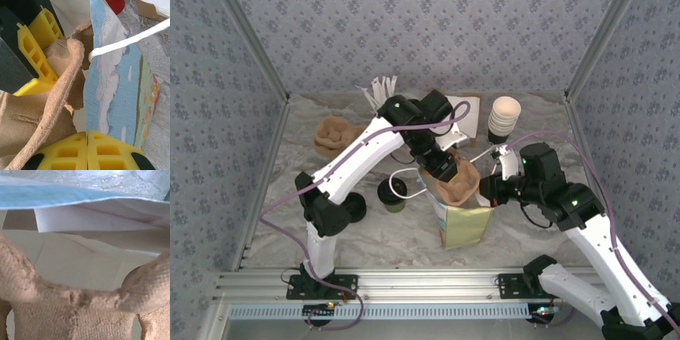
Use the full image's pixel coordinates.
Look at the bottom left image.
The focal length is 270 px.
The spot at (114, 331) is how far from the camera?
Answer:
6.1 cm
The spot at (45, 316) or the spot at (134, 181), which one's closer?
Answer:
the spot at (45, 316)
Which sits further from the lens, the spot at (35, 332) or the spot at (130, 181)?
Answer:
the spot at (130, 181)
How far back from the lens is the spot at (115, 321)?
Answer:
6.2 cm
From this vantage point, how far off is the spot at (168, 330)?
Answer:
9.7 cm
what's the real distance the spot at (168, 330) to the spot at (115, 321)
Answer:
4.4 cm
